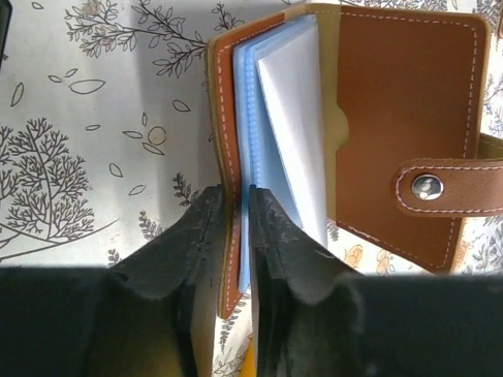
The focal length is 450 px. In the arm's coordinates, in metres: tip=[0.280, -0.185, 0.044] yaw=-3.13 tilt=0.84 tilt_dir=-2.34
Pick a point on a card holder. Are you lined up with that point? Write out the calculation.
Card holder: pixel (419, 174)
Spot straight below the gripper: (184, 168)
Error right in the image ≈ 0.042 m
Error up in the image ≈ 0.011 m
Image right, in the arm's axes = (cos(yaw), sin(yaw)) = (cos(-3.13), sin(-3.13)) = (-1.000, -0.012)
Image up, in the arm's axes = (-sin(yaw), cos(yaw)) = (0.012, -1.000)
Move = error right × image right + error up × image up = 0.042 × (-1.000, -0.012) + 0.011 × (0.012, -1.000) = (-0.042, -0.012) m
New position = tip + move = (0.280, -0.185) + (-0.042, -0.012) = (0.238, -0.197) m
Length of the move = √((-0.042)² + (-0.012)²) = 0.044 m
Lined up (within 0.02 m)? 0.044 ≥ 0.02, so no
